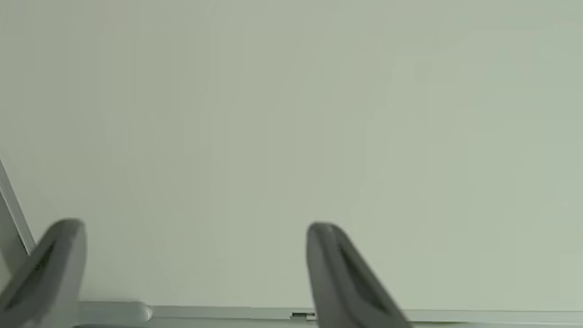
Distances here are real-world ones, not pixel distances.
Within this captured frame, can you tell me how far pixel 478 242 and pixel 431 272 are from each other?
0.08m

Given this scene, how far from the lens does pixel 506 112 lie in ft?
2.34

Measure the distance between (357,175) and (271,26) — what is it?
0.752ft

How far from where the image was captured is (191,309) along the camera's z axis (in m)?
0.89

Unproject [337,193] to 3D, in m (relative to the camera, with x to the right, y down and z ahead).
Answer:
(0.062, 0.042, 0.776)

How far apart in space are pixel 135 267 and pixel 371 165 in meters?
0.39

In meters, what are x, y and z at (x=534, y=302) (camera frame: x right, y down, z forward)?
(0.361, 0.209, 0.872)

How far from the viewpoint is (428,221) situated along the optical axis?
0.80 metres

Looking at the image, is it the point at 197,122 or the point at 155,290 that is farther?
the point at 155,290

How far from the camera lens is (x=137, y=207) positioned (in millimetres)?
781

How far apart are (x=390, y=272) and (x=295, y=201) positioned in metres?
0.18

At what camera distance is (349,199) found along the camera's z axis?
78.3 cm

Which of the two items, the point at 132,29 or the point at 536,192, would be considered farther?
the point at 536,192

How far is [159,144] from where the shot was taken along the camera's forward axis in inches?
28.71

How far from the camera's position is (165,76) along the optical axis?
2.239 feet

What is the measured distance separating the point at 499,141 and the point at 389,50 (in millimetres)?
185

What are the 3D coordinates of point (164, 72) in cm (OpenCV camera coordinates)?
(-15.4, -11.2, 67.9)

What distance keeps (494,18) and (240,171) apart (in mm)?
337

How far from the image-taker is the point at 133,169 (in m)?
0.75

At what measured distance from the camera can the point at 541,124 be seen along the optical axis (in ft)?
2.36
